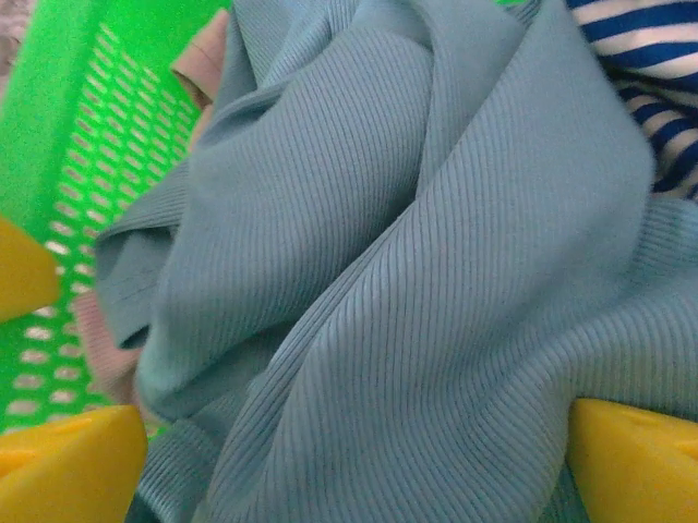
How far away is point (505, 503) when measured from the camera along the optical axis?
0.260ft

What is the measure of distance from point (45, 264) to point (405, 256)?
110mm

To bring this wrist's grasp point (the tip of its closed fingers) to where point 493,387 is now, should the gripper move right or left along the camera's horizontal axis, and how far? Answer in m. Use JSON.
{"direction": "right", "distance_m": 0.029}

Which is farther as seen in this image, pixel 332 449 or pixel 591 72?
pixel 591 72

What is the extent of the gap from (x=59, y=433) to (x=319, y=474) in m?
0.048

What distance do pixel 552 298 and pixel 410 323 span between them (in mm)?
33

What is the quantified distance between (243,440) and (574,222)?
0.081m

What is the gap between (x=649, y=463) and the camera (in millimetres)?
69

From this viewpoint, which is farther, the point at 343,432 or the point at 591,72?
the point at 591,72

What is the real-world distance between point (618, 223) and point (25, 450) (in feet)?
0.403

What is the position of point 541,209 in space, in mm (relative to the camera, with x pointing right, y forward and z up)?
(39, 87, 11)

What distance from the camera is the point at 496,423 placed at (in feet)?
0.278

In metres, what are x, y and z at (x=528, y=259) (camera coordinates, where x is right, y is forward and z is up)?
(0.036, 0.085, 0.000)

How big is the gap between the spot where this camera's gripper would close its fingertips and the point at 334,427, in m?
0.014

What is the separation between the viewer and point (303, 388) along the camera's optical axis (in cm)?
8.0

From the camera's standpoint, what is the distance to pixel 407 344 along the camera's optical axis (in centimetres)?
8.2

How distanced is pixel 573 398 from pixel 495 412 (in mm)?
17

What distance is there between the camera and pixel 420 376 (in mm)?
84

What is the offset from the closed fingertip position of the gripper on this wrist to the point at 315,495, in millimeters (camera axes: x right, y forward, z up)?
(-8, -13, -9)

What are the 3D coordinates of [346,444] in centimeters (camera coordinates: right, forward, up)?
(-0.1, 8.2, -3.5)

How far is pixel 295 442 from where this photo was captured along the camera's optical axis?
0.079 meters

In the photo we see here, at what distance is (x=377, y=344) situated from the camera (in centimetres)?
8.1

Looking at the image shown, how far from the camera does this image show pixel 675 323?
0.079 m
